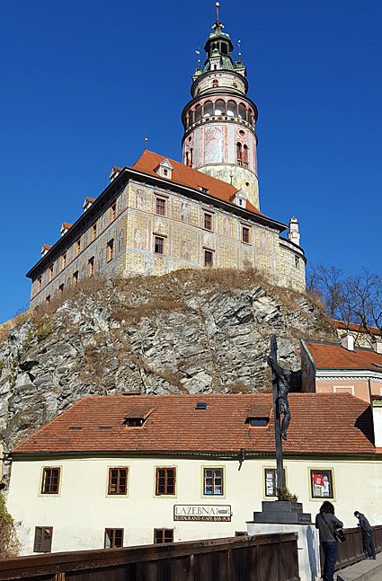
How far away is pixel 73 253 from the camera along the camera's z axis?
59612 millimetres

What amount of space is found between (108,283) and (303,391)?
17904mm

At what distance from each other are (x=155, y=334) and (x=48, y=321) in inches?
322

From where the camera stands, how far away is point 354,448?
24.2m

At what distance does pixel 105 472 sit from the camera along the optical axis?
81.4 feet

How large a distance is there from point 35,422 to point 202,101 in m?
46.8

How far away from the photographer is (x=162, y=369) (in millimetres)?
41100

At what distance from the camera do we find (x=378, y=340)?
5228 cm

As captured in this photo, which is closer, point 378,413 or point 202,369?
point 378,413

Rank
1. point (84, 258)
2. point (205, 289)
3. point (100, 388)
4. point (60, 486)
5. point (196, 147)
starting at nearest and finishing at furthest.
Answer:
point (60, 486)
point (100, 388)
point (205, 289)
point (84, 258)
point (196, 147)

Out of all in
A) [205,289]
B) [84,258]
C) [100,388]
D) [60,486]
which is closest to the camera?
[60,486]

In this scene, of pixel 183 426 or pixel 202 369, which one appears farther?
pixel 202 369

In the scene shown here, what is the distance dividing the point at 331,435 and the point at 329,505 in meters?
14.4

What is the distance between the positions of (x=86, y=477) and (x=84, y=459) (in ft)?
2.51

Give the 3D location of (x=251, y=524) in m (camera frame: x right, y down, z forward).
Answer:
(1.26, 4.90, 12.06)

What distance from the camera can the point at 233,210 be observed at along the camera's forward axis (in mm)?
56507

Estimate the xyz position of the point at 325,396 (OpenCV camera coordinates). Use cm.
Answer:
(667, 525, 2868)

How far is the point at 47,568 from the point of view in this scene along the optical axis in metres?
4.55

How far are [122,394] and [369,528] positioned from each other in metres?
18.3

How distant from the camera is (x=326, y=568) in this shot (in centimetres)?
1069

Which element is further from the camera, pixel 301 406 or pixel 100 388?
pixel 100 388

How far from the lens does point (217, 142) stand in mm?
67027

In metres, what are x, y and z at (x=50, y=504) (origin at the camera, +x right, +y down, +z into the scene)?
(-6.02, 9.18, 24.76)
